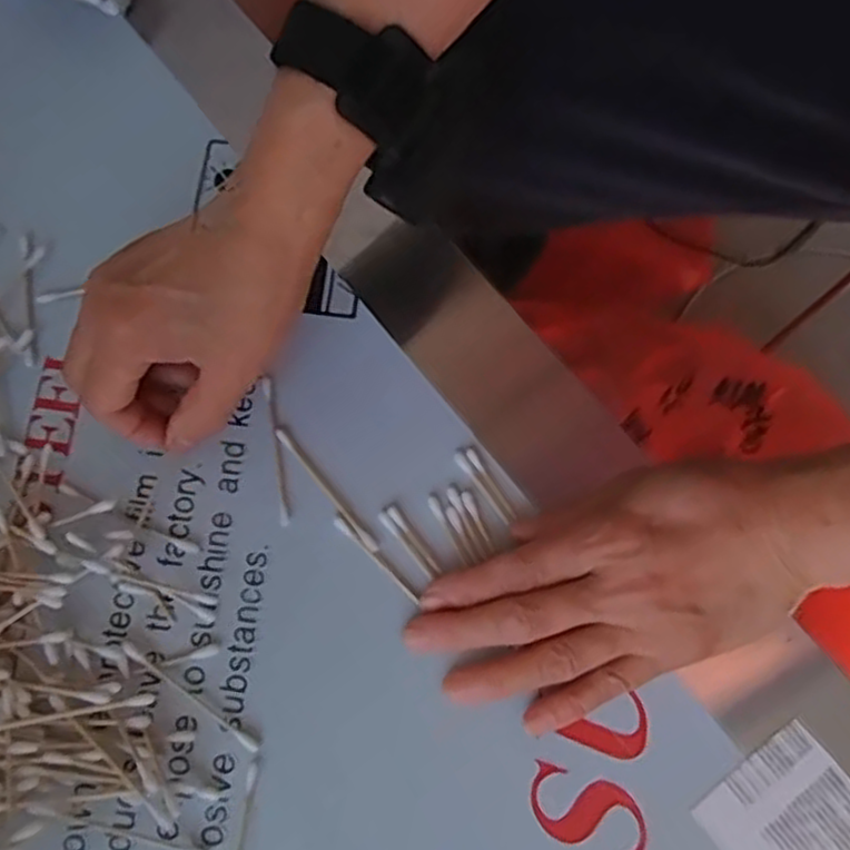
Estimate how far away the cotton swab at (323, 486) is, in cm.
36.6
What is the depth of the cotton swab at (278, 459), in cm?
36.8
